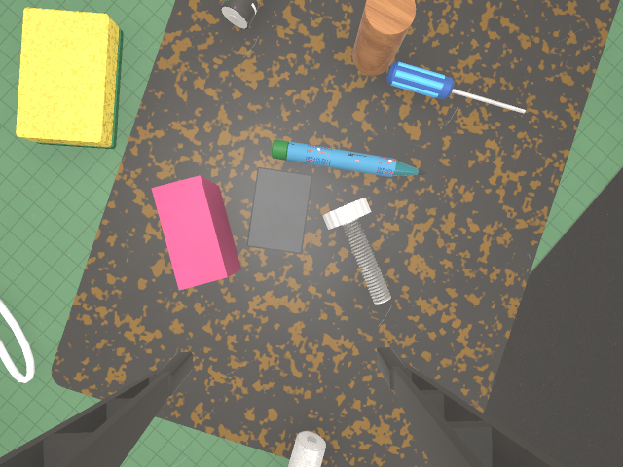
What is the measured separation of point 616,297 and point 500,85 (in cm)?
133.4

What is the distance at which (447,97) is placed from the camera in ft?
0.987

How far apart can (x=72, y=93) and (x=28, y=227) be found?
4.82 inches

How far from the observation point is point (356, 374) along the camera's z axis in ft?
0.982

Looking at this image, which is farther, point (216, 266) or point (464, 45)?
point (464, 45)

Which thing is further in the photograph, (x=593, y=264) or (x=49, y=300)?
(x=593, y=264)

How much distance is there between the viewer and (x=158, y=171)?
295mm

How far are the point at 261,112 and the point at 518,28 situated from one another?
242mm

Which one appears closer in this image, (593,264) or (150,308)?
(150,308)

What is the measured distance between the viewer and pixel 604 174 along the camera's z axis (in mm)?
307

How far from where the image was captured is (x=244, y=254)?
29.7 cm

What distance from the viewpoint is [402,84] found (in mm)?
287

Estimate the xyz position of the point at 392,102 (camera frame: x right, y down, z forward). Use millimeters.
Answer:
(72, -116, 300)

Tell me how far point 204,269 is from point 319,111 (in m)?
0.168

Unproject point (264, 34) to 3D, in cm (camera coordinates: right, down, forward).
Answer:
(-4.2, -17.5, 29.7)

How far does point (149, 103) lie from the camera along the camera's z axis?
29.5 cm

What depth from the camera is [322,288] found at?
298 mm
